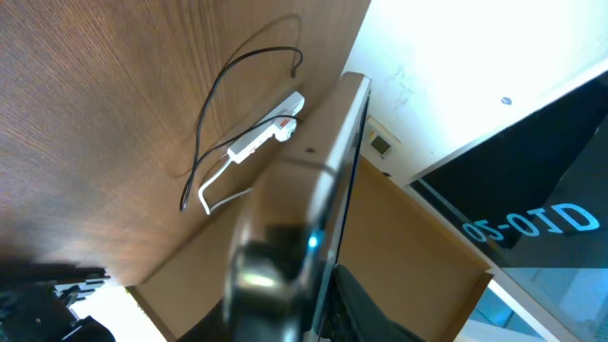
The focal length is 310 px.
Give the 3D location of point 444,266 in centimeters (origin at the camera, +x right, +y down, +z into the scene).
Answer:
(46.0, 31.3, 101.2)

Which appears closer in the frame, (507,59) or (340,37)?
(507,59)

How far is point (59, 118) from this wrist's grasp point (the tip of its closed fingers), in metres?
0.285

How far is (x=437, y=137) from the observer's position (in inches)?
31.20

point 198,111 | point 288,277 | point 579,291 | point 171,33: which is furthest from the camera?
point 579,291

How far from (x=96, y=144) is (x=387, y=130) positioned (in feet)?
2.505

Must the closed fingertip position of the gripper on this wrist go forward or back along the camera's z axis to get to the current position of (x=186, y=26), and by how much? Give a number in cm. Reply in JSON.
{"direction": "forward", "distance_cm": 20.5}

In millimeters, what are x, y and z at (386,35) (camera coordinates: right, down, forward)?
(179, -299, 676)

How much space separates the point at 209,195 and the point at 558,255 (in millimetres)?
907

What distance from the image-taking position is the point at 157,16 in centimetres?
26.7

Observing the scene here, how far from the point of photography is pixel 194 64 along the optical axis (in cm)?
35.2

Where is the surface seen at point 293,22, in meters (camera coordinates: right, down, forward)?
(-0.017, -0.221, 0.456)

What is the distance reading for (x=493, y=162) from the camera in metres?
0.729

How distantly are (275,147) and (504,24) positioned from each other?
605 mm

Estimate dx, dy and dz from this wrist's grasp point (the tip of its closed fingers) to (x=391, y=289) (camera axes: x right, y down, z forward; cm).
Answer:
(27.3, 33.3, 86.4)

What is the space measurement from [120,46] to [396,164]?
0.888 metres

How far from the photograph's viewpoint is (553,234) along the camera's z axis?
75.4 centimetres

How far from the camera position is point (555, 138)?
1.908 ft

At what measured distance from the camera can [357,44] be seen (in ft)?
2.474

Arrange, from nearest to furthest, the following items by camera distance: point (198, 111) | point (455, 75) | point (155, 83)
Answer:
point (155, 83) → point (198, 111) → point (455, 75)

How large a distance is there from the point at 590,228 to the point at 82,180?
3.108ft

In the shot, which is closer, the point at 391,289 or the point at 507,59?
the point at 507,59

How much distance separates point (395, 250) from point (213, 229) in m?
0.587

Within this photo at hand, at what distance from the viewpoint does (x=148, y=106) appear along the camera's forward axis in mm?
346

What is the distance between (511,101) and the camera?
0.580 metres

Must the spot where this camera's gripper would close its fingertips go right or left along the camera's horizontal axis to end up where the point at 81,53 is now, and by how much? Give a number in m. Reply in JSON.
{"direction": "left", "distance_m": 0.174}

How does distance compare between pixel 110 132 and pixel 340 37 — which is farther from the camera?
pixel 340 37
